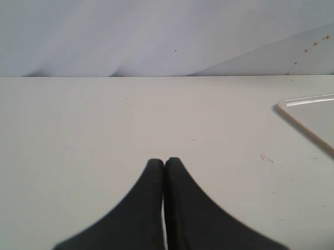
Give me the range from the camera to the tray near (320, 118). Use inches. Digits only.
Answer:
21.6
Give me the range from the camera to the point at (177, 52). Use inches. Digits only.
Answer:
27.0
Give me the range from the camera to the point at (257, 4). Use inches. Digits only.
Answer:
24.9
Give me the range from the camera to the point at (240, 137). Use inches. Digits only.
Answer:
19.0
Give me the range from the camera to the point at (150, 156). Use inches. Digits only.
Answer:
17.1
Give me the range from the camera to the point at (30, 249). Use inches. Digits only.
Answer:
11.8
